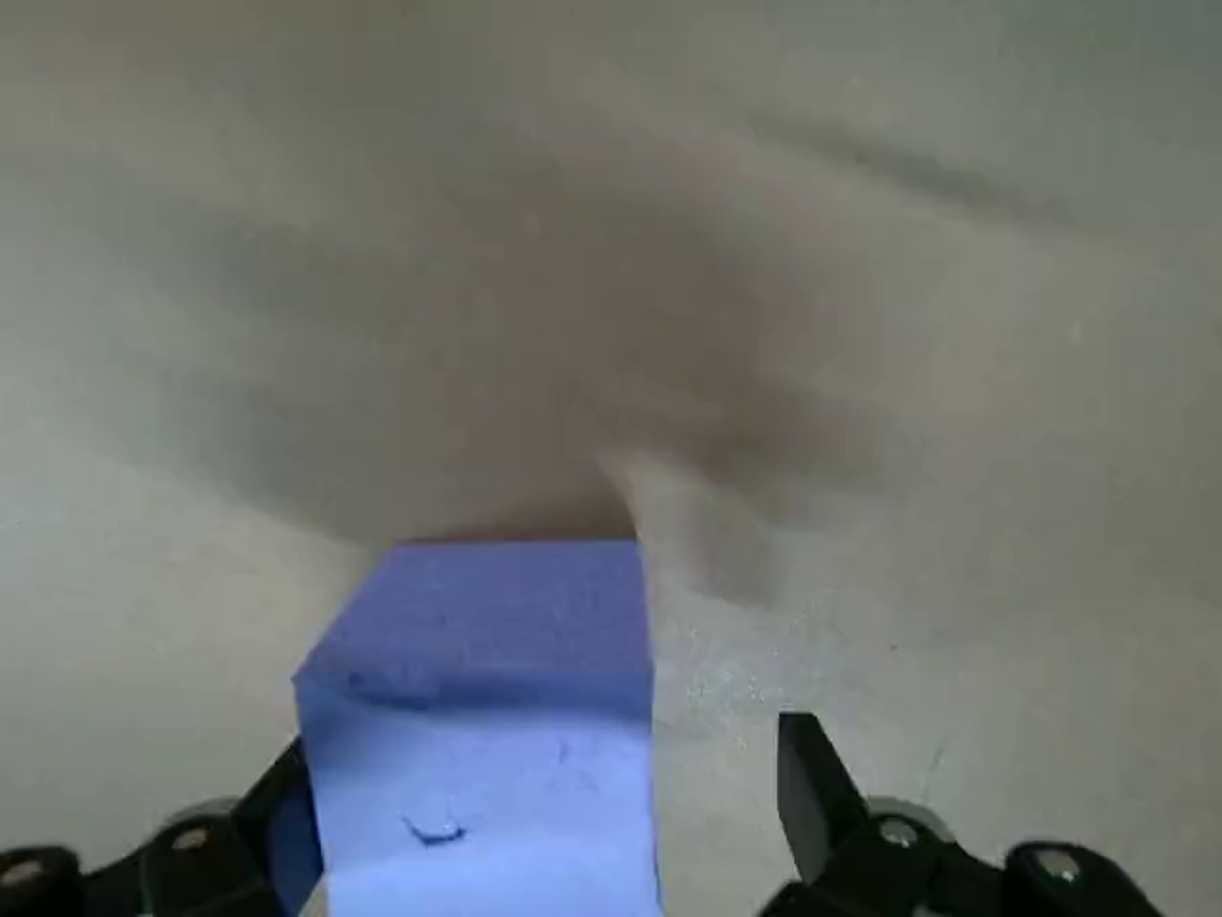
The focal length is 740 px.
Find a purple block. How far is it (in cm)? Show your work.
Pixel: (478, 692)
Endpoints: (302, 738), (649, 726)
Span in pixels = √((649 - 302)² + (738 - 726)²) = 347 px
Actual span ≈ 5.4 cm
Distance from the camera = focal length · actual span / span in pixels = 740 · 5.4 / 347 = 11.5 cm
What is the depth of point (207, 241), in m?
0.16
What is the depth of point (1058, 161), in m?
0.16
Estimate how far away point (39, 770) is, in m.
0.19
